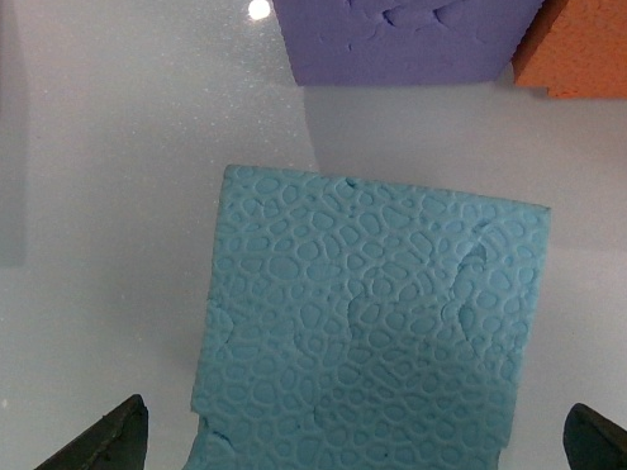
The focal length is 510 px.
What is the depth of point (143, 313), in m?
0.157
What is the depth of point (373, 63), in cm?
12.7
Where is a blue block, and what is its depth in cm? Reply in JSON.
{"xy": [371, 304], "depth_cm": 9.1}
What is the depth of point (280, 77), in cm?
15.3
